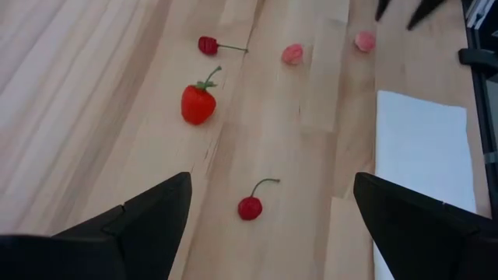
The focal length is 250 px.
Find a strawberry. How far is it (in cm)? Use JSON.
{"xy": [198, 99], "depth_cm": 27.7}
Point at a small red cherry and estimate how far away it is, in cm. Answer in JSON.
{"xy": [250, 204], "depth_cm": 26.0}
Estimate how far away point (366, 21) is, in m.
0.397
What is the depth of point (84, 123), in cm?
28.2
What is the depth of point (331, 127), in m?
0.318
